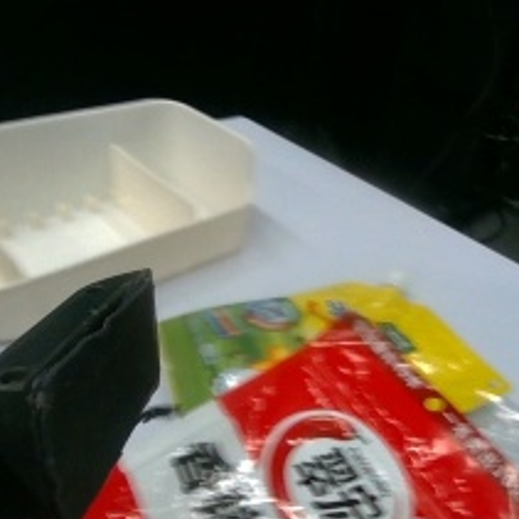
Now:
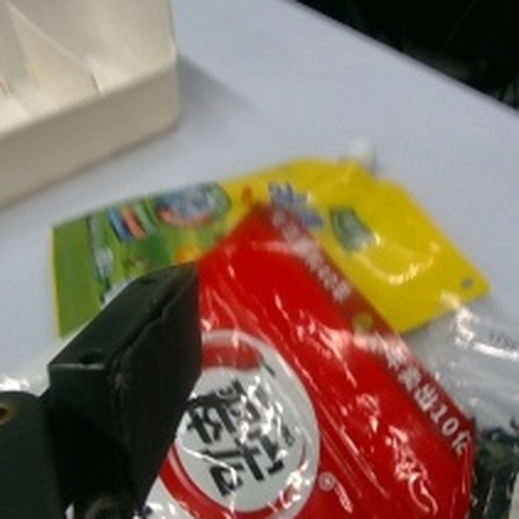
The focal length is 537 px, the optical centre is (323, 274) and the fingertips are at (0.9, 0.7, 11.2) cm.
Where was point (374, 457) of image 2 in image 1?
[455, 505]
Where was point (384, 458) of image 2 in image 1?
[463, 505]
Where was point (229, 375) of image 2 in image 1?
[330, 443]
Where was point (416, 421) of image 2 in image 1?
[485, 477]
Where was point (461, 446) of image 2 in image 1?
out of view
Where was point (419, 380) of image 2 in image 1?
[480, 447]
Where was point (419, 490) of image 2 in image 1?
out of view
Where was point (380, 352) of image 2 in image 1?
[447, 426]
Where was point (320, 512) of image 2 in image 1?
out of view
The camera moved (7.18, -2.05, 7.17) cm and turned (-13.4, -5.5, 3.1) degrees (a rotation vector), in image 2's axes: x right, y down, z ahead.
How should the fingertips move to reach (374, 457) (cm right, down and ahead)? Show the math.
In image 1: (455, 505)
Lens distortion: small
Corrected for the turn = (455, 505) rotated by (13.4, 5.5, -3.1) degrees = (509, 363)
Disparity in x = 509 - 374 = 135 px
Pixels from centre = 509 - 323 = 186 px
Depth = (focal length * move right - pixels from centre * move ahead) / disparity = (537 * 7.18 - 186 * 7.17) / 135 = (3855.66 - 1333.62) / 135 = 2522.04 / 135 = 18.7 cm
Right of the camera = (x - centre x) * depth / focal length = (374 - 323) * 18.7 / 537 = 1.8 cm
Down from the camera = (y - centre y) * depth / focal length = (457 - 274) * 18.7 / 537 = 6.4 cm
From the fingertips = (right, down, depth) - fingertips = (1.8, 6.4, 18.7) - (0.9, 0.7, 11.2) = (0.9, 5.7, 7.5) cm
Would closing now pinch that exact spot? no
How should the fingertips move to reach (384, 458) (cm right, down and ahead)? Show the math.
In image 1: (463, 505)
Lens distortion: small
Corrected for the turn = (463, 505) rotated by (13.4, 5.5, -3.1) degrees = (517, 363)
Disparity in x = 517 - 384 = 133 px
Pixels from centre = 517 - 323 = 194 px
Depth = (focal length * move right - pixels from centre * move ahead) / disparity = (537 * 7.18 - 194 * 7.17) / 133 = (3855.66 - 1390.98) / 133 = 2464.68 / 133 = 18.5 cm
Right of the camera = (x - centre x) * depth / focal length = (384 - 323) * 18.5 / 537 = 2.1 cm
Down from the camera = (y - centre y) * depth / focal length = (458 - 274) * 18.5 / 537 = 6.3 cm
From the fingertips = (right, down, depth) - fingertips = (2.1, 6.3, 18.5) - (0.9, 0.7, 11.2) = (1.2, 5.6, 7.3) cm
Would closing now pinch that exact spot? no
